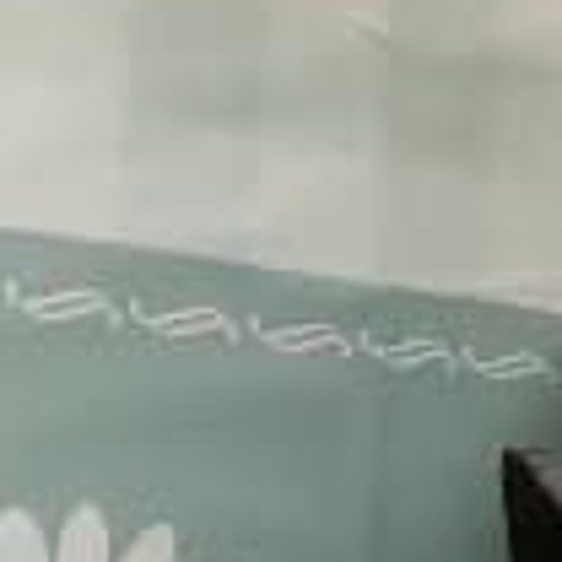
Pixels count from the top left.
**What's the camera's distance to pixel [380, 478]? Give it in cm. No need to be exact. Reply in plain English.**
About 37 centimetres.

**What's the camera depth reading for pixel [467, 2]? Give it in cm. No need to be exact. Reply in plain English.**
40 centimetres or so.

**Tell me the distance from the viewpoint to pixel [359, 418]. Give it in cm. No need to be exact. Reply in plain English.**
It's roughly 37 centimetres from the lens.

